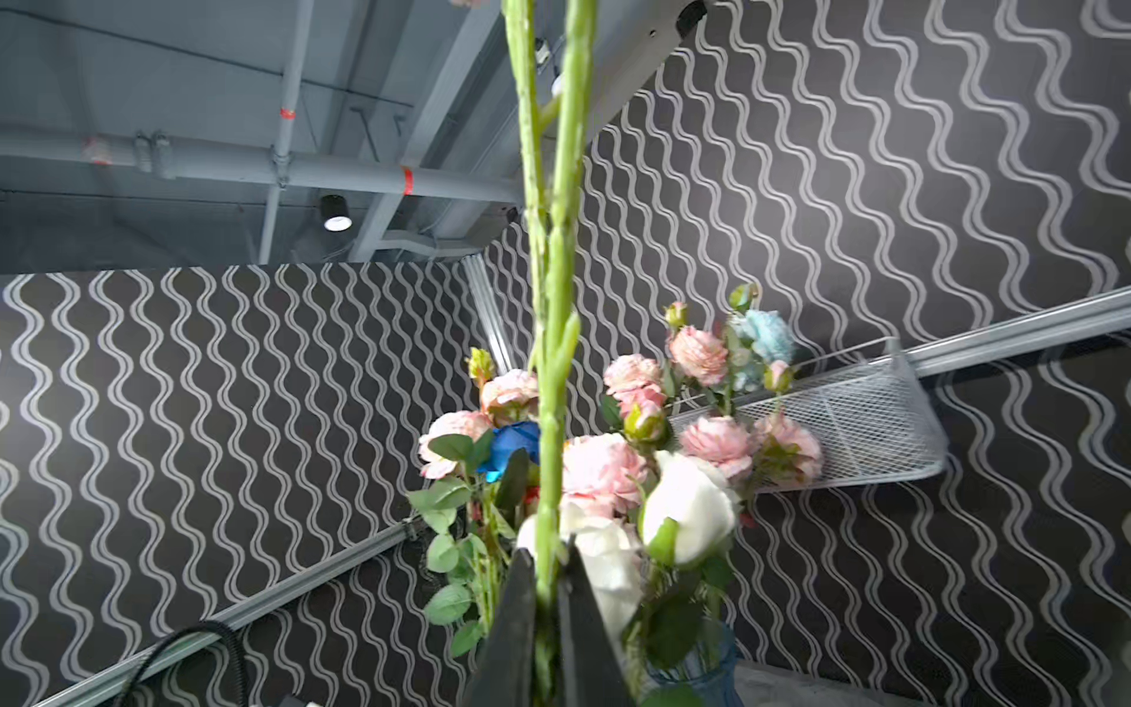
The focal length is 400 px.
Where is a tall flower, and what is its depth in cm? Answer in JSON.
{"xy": [697, 349], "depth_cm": 46.5}
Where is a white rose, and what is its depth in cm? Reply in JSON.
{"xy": [693, 496], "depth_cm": 20.4}
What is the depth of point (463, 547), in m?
0.346
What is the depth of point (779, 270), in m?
0.581
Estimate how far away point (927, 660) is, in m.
0.515
